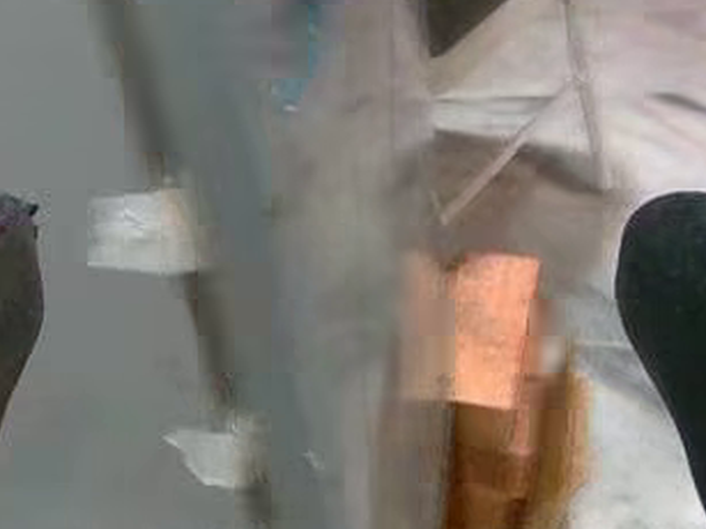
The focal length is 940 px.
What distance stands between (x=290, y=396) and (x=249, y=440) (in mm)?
33

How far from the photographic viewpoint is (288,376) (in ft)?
1.170

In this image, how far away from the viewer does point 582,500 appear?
988 millimetres

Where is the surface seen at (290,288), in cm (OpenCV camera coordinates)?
(-2.3, 0.8, 33.5)

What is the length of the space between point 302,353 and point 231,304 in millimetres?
39

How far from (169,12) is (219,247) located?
3.39 inches

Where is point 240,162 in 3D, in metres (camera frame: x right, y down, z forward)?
(-0.036, -0.033, 0.295)

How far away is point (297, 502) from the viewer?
0.408 metres

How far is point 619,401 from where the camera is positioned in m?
1.080

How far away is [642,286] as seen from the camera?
4.07 inches

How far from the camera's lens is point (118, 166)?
0.298 metres

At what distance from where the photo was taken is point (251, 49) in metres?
0.284

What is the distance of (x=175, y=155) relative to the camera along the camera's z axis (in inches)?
11.49

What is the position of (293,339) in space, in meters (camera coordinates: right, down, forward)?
(-0.022, 0.027, 0.345)

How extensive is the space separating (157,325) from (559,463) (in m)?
0.704

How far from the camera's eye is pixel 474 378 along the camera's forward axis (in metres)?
0.871
